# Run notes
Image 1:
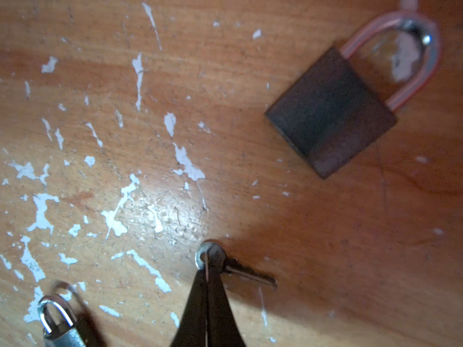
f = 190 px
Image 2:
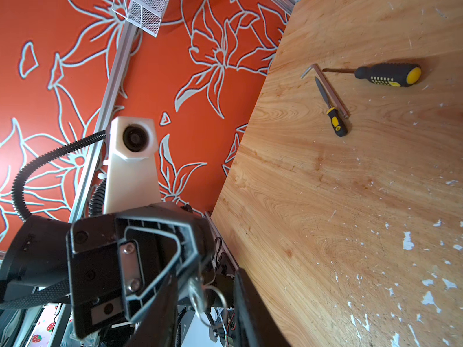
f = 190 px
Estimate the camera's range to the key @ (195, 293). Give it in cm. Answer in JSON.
{"answer_cm": 10.8}
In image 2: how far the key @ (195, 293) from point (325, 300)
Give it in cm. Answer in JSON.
{"answer_cm": 28.4}
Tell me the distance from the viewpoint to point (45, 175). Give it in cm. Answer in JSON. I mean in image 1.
{"answer_cm": 10.3}
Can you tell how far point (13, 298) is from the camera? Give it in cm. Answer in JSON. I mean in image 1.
{"answer_cm": 12.9}
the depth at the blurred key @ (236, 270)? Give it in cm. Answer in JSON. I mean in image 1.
{"answer_cm": 9.8}
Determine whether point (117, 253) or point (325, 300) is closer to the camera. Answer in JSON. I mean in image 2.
{"answer": "point (117, 253)"}
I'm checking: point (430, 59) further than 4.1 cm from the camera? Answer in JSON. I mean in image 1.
{"answer": true}
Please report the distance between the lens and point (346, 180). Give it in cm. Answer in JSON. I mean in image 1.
{"answer_cm": 8.4}
